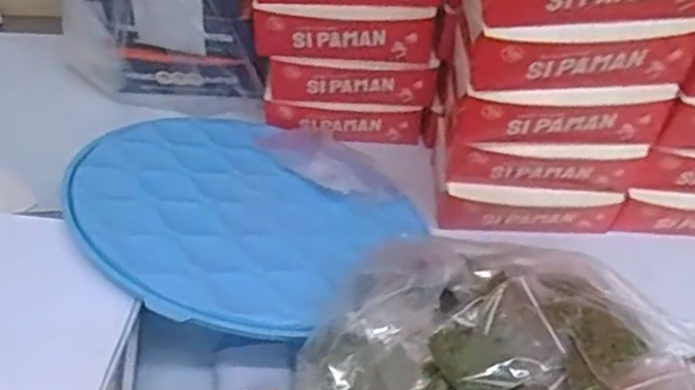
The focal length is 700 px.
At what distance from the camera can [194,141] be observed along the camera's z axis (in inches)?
28.10

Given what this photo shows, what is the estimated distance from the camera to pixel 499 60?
55.9cm

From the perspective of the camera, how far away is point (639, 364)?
1.480 feet

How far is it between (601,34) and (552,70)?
4.6cm

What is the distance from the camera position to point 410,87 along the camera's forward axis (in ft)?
2.438

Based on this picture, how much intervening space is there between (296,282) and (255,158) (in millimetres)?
204

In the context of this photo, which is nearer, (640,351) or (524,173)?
(640,351)

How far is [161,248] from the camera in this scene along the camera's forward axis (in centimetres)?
55.8

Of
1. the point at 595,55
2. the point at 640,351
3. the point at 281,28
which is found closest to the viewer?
the point at 640,351

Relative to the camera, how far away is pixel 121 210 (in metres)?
0.587

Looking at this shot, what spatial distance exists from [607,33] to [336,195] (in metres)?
0.287

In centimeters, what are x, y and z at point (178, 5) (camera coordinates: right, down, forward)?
(-18.4, -20.7, 76.1)

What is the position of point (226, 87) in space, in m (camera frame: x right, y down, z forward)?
(-0.145, -0.129, 0.836)

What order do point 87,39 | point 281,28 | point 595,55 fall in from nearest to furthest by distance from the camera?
point 595,55, point 281,28, point 87,39

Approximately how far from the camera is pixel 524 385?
17.54 inches

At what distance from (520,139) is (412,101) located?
164mm

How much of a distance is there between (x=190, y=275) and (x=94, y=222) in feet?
0.337

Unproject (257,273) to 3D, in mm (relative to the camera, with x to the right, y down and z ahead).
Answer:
(-72, 63, 555)

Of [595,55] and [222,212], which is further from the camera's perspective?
[222,212]

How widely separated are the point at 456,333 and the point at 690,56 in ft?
1.002

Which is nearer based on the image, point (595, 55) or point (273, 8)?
point (595, 55)

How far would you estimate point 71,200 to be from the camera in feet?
1.909

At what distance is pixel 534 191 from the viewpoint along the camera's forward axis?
0.686 meters
